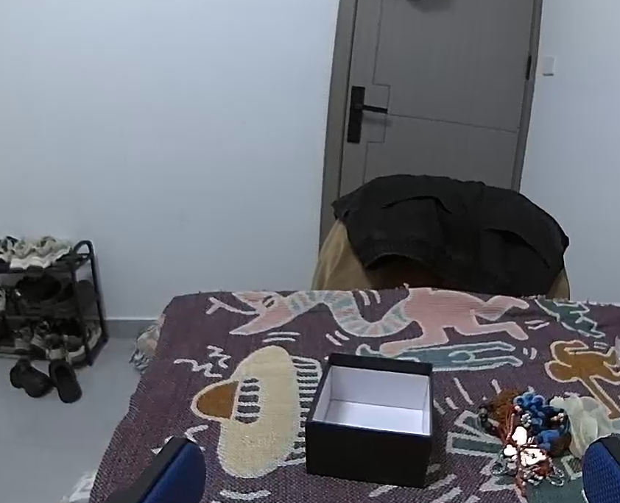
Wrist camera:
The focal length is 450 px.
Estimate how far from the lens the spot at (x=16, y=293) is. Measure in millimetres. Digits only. 1683
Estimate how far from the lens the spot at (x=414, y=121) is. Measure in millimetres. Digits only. 1812
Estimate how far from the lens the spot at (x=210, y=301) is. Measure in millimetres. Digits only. 666
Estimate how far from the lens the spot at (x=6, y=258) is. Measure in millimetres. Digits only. 1625
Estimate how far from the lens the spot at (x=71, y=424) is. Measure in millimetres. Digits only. 1428
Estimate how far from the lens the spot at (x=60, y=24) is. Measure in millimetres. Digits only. 1577
